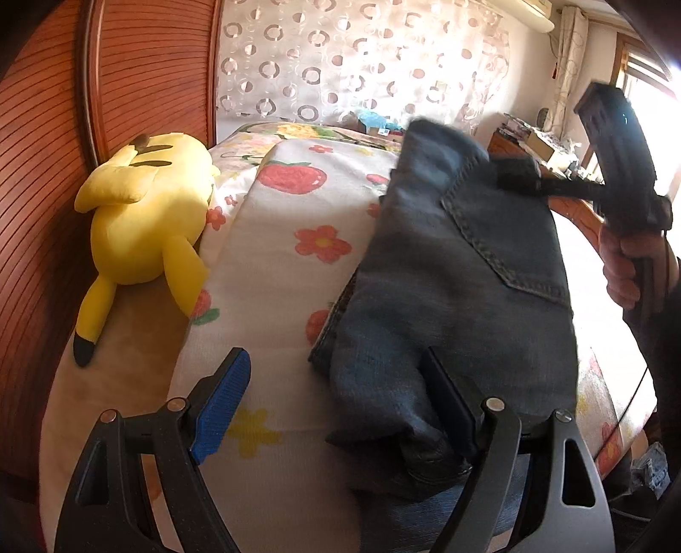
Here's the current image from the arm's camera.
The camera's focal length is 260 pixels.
Q1. How far away does the spot at pixel [217, 207] sit from the point where this was shot?
(A) 100 cm (B) 24 cm (C) 49 cm (D) 204 cm
A1. C

Q2. how far is it the bed located at [288, 272] to the spot at pixel [446, 380]
(A) 7 cm (B) 4 cm (C) 2 cm (D) 12 cm
A2. D

Q3. distance from camera to the bed located at [288, 272]?
(A) 17 cm (B) 146 cm (C) 71 cm (D) 35 cm
A3. A

Q4. Which of these two is further from the camera: the spot at pixel [387, 71], the spot at pixel [175, 206]?
(A) the spot at pixel [175, 206] (B) the spot at pixel [387, 71]
A4. B

